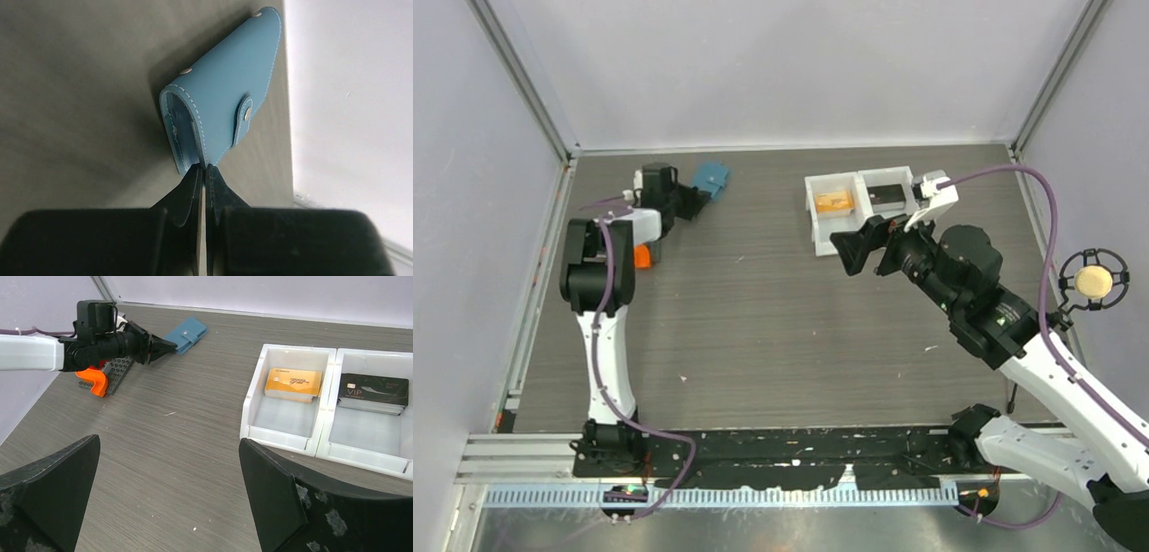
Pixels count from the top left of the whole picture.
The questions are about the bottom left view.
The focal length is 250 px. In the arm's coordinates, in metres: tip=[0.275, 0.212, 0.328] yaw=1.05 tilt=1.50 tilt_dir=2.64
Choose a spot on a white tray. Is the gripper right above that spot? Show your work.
White tray: at (283, 440)
Spot straight below the gripper: (233, 533)
Offset right in the image ≈ 0.103 m
Offset up in the image ≈ 0.127 m
Image right, in the arm's axes = (cos(yaw), sin(yaw)) = (cos(1.05), sin(1.05)) = (0.498, 0.867)
Image up, in the arm's axes = (-sin(yaw), cos(yaw)) = (-0.867, 0.498)
Move = offset right × image right + offset up × image up = 0.103 × (0.498, 0.867) + 0.127 × (-0.867, 0.498) = (-0.059, 0.153) m
Goal = tip + move = (0.275, 0.212) + (-0.059, 0.153) = (0.216, 0.365) m
Distance to move = √((-0.059)² + 0.153²) = 0.164 m
Lined up (within 0.02 m)? 0.164 ≥ 0.02, so no
